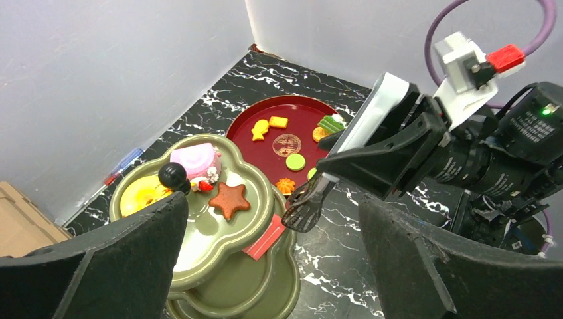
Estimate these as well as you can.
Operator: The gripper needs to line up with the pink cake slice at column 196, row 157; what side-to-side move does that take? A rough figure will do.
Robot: left: 4 in
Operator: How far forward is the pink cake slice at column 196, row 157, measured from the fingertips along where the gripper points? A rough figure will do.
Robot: 6 in
